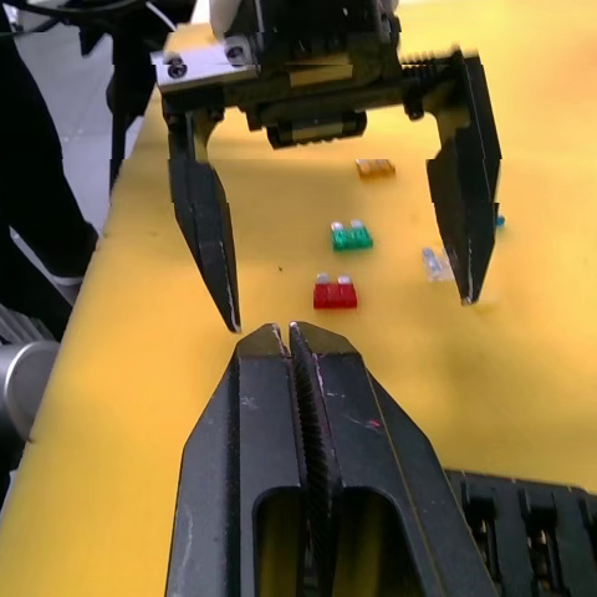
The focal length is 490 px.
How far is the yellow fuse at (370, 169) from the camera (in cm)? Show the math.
Physical span ≈ 1.9 cm
Edge pixels: (357, 169), (394, 169)
Span in the image = 394 − 357 = 37 px
Distance = focal length × physical span ÷ span in the image = 490 × 1.9 ÷ 37 = 25.2 cm
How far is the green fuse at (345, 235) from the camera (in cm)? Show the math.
Physical span ≈ 1.8 cm
Edge pixels: (331, 237), (369, 234)
Span in the image = √((369 − 331)² + (237 − 234)²) = 38 px
Distance = focal length × physical span ÷ span in the image = 490 × 1.8 ÷ 38 = 23.2 cm
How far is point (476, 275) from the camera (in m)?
0.14
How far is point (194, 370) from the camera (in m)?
0.20
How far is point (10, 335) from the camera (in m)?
0.88
